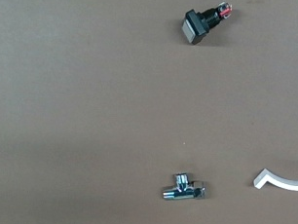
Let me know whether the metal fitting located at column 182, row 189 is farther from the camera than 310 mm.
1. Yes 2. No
1
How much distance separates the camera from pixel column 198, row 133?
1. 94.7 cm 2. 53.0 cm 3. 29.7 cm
2
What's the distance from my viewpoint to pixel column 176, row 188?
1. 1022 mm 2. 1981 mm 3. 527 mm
3
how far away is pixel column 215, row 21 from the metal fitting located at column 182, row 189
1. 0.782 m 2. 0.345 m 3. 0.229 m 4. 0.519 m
3
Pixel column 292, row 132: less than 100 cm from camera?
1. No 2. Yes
2
